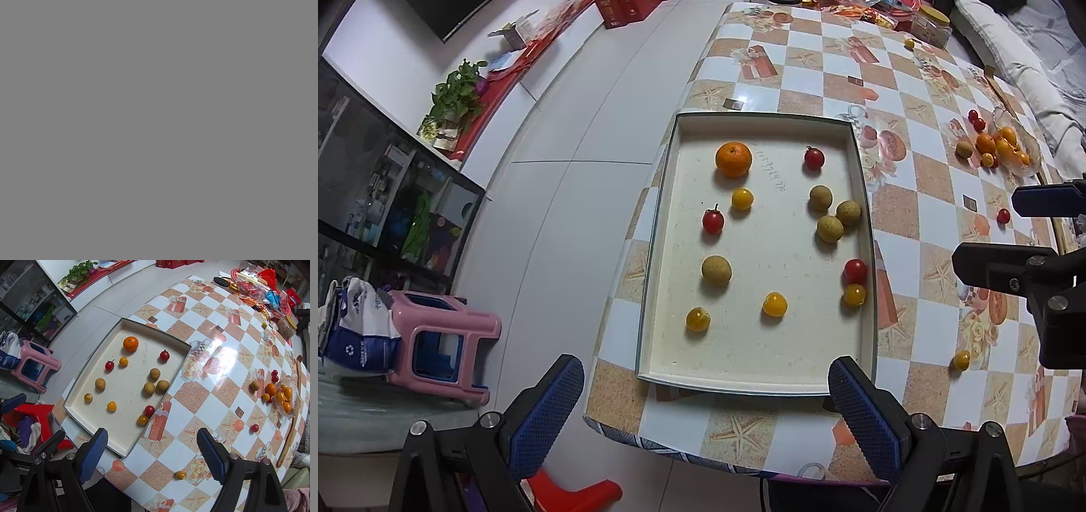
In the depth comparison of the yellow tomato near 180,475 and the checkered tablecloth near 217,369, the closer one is the yellow tomato.
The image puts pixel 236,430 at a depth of 26 cm.
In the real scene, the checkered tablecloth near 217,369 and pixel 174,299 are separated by 28 cm, point to point.
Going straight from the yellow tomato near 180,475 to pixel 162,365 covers 26 cm.
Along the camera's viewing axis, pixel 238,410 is 27 cm out.
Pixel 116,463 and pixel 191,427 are 20 cm apart.
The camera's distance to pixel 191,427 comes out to 27 cm.
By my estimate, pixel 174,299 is 37 cm from the camera.
